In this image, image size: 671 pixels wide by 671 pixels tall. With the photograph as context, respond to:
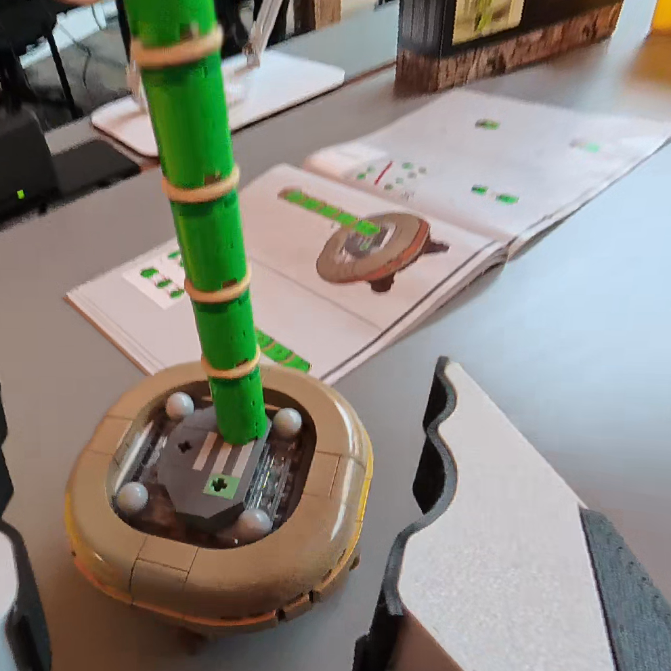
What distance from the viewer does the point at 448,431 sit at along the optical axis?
0.107 m

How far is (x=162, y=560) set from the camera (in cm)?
13.8

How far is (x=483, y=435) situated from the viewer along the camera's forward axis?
0.352 ft

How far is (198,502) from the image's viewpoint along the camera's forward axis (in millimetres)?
152

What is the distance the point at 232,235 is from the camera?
12.8 cm

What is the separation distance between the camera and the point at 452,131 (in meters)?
0.477

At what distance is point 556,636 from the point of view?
7.0 cm

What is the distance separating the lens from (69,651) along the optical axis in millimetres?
164
